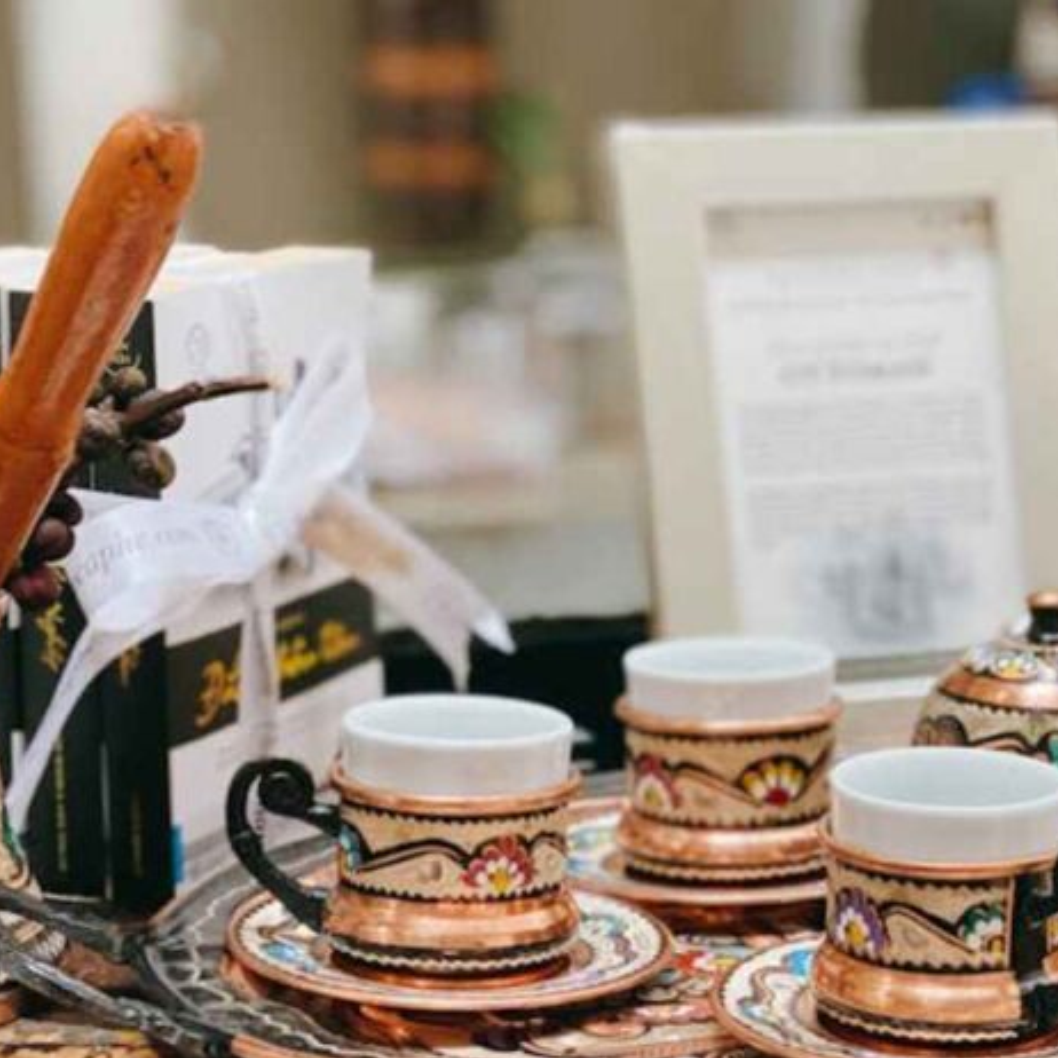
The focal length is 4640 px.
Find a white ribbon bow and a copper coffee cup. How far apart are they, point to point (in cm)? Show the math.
White ribbon bow: pixel (246, 550), depth: about 112.6 cm
Copper coffee cup: pixel (433, 834), depth: about 104.0 cm
Gap in the image plane: about 8.3 cm
Depth gap = 112.6 - 104.0 = 8.6 cm
Distance = sqrt(gap in the image plane^2 + depth gap^2) = sqrt(8.3^2 + 8.6^2) = 12.0 cm
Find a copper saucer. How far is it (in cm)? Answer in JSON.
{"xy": [825, 1047], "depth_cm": 100.0}
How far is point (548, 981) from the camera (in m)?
1.05
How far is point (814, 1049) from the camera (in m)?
1.00
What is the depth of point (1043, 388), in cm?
135.4
